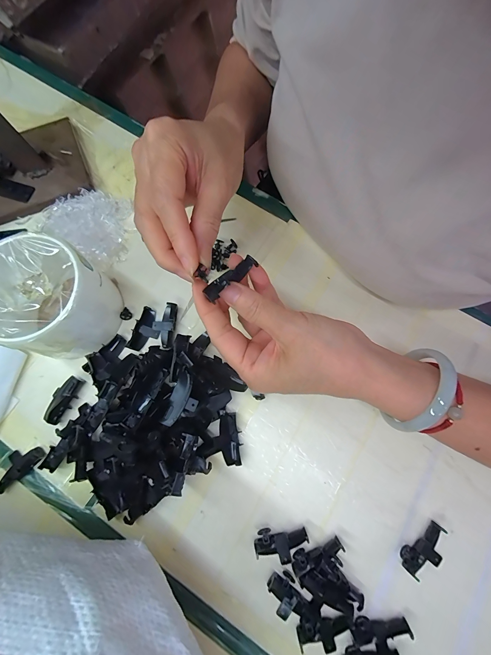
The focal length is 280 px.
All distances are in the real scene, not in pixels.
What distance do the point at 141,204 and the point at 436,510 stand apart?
1.038 ft

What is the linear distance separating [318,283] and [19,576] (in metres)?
0.28

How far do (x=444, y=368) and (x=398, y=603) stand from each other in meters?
0.18

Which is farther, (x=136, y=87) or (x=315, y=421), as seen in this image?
(x=136, y=87)

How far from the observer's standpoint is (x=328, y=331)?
0.551 ft

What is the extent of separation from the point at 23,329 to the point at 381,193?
0.26 metres

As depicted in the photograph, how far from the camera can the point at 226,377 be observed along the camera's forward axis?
0.23 metres

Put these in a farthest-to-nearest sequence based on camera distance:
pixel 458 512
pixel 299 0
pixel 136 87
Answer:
pixel 136 87, pixel 458 512, pixel 299 0

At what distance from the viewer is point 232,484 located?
0.23 meters

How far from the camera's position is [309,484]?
0.757 ft

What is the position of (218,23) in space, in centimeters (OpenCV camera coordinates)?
(-6.7, -76.5, 70.5)

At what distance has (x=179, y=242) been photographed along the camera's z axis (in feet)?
0.55

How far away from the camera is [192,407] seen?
0.21 metres

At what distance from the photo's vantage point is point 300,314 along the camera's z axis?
0.17m

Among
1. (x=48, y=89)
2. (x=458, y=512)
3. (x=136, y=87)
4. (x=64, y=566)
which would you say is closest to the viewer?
(x=64, y=566)

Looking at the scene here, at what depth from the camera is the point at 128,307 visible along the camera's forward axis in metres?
0.27

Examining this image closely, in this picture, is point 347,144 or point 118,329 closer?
point 347,144

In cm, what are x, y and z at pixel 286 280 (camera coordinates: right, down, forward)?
(4.1, -4.7, 27.7)

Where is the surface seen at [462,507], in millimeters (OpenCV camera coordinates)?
(174, 144, 224)

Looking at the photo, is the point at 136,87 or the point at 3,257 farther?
the point at 136,87

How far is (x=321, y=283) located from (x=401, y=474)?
0.584ft

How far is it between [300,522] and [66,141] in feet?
1.46

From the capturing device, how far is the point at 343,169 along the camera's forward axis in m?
0.20
